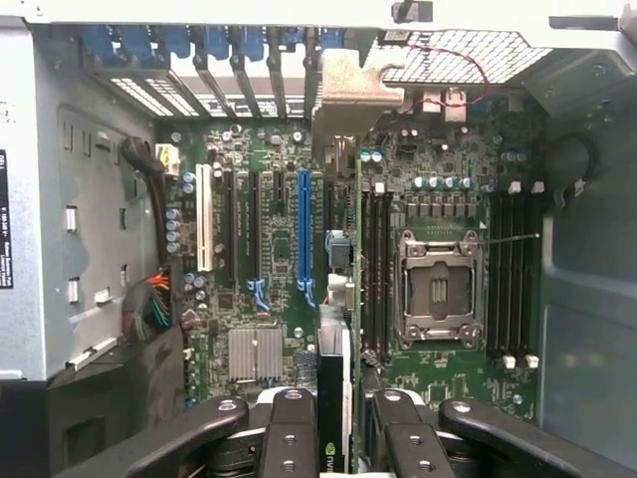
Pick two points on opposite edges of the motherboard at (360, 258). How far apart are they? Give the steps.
True span ≈ 30.8 cm
Endpoints: (181, 258), (539, 258)
Span in the image = 539 − 181 = 358 px
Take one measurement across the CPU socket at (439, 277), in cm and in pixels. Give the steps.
True span ≈ 8.4 cm
Endpoints: (439, 242), (439, 340)
Span in the image = 340 − 242 = 98 px
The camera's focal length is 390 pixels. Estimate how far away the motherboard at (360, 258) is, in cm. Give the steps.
Distance = focal length × true span / span in the image = 390 × 30.8 / 358 = 33.6 cm
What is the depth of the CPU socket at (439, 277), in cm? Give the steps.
Distance = focal length × true span / span in the image = 390 × 8.4 / 98 = 33.4 cm
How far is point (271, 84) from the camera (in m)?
0.24
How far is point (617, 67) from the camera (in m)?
0.21
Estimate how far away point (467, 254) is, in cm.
33.2
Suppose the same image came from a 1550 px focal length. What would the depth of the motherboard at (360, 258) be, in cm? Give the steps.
Distance = focal length × true span / span in the image = 1550 × 30.8 / 358 = 133.4 cm
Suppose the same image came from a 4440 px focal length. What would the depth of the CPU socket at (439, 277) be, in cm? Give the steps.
Distance = focal length × true span / span in the image = 4440 × 8.4 / 98 = 380.6 cm
